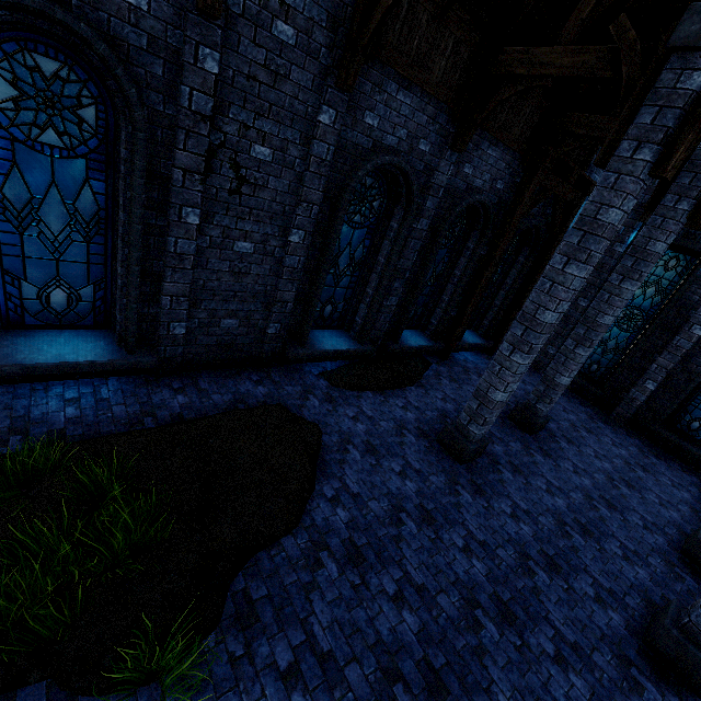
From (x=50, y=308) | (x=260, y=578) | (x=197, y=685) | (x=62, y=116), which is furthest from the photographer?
(x=50, y=308)

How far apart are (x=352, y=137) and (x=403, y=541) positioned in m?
6.57

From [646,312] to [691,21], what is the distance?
362 inches

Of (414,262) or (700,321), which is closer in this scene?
(414,262)

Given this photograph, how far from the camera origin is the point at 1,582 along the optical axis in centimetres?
317

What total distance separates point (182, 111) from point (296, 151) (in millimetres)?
1731

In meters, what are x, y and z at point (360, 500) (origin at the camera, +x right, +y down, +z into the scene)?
(0.16, 2.32, 5.45)

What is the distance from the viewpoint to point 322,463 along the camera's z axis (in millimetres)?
5836

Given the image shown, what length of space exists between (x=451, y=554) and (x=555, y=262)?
4753 millimetres

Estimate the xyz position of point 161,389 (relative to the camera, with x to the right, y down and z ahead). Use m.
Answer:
(-3.30, 0.68, 6.12)

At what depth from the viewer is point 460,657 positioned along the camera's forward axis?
398cm

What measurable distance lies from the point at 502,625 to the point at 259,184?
714 centimetres

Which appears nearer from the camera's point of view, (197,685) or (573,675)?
(197,685)

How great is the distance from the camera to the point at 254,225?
5953 mm

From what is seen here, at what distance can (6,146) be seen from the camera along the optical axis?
13.7 feet

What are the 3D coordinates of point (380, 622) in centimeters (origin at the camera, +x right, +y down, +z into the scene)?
(35, 312, 402)

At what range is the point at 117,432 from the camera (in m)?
5.09

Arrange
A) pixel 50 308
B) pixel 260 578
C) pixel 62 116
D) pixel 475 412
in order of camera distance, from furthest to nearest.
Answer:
1. pixel 475 412
2. pixel 50 308
3. pixel 62 116
4. pixel 260 578

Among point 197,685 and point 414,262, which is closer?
point 197,685

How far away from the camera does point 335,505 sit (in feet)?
17.1

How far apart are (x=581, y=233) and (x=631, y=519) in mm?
6071

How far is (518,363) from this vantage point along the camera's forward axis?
6090 millimetres

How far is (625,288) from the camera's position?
7336 millimetres
